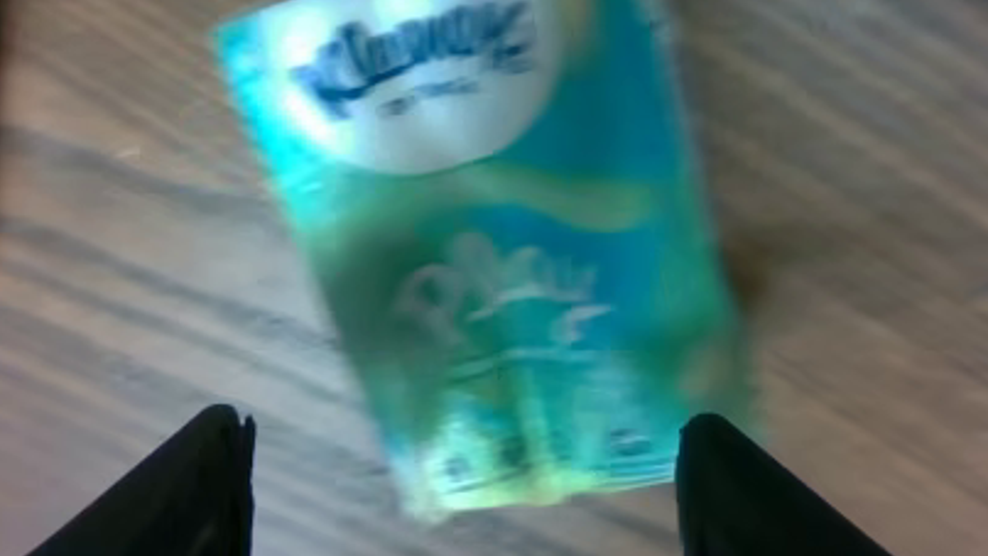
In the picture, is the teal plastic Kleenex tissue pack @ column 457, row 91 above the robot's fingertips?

Yes

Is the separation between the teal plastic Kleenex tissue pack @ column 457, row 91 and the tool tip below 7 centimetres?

Yes

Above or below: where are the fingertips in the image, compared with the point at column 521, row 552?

Above

